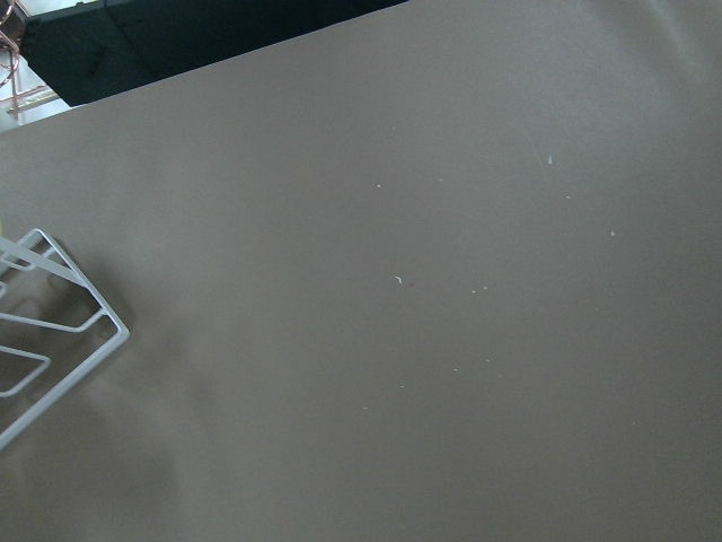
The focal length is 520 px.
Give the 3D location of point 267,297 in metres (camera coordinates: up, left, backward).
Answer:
(-0.019, 0.078, -0.435)

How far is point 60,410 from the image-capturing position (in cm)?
42.2

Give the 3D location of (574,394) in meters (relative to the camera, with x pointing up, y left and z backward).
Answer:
(-0.090, -0.159, -0.392)

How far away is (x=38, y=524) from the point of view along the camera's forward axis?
0.397 meters

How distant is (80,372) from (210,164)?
20.7 centimetres

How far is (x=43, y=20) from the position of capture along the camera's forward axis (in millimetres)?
486

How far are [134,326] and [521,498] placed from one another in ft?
1.086

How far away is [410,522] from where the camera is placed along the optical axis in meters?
0.376

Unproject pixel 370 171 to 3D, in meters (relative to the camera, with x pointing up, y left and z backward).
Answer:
(0.091, -0.008, -0.462)

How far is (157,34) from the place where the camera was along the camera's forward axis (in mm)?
519

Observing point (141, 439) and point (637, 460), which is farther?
point (141, 439)

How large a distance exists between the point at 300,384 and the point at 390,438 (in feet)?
0.266

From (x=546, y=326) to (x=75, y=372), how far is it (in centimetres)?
37.6

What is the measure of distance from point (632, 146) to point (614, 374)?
196mm

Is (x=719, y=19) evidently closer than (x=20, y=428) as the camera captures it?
No

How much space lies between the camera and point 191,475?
399 mm

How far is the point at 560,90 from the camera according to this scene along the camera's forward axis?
46.9cm

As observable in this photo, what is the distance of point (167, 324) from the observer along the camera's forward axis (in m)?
0.436

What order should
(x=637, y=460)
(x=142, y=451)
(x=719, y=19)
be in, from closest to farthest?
(x=637, y=460), (x=142, y=451), (x=719, y=19)

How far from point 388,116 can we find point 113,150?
0.259 meters

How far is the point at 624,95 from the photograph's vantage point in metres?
0.462

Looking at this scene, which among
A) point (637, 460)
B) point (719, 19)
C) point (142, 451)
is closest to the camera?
point (637, 460)

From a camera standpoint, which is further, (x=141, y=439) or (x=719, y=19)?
(x=719, y=19)
